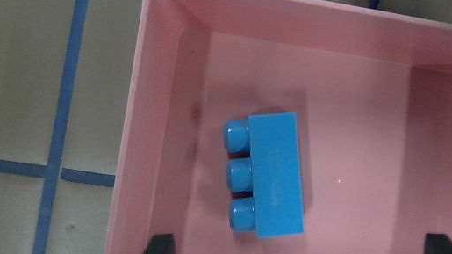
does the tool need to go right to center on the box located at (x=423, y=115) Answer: Yes
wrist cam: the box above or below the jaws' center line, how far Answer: Moving 0.5 inches up aligns it.
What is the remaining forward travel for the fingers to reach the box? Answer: 8.4 inches or so.
